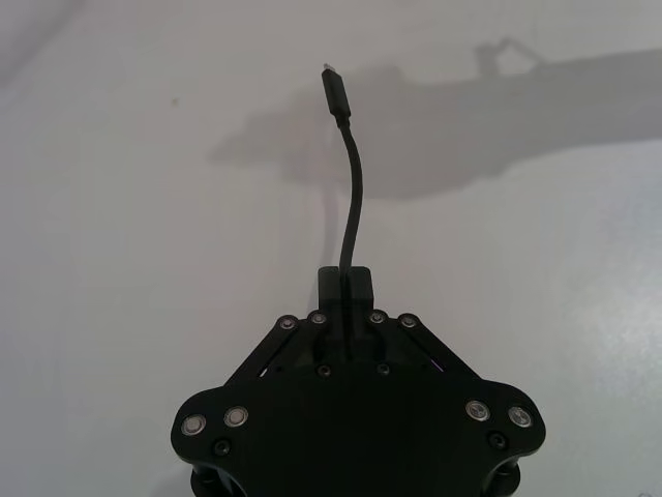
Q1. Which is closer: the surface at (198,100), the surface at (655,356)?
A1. surface at (655,356)

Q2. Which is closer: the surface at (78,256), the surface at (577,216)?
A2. surface at (577,216)

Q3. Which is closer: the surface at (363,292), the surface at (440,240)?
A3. surface at (363,292)

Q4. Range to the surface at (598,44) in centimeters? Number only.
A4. 29.1

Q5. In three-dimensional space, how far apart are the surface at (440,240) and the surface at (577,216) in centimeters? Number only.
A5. 7.8

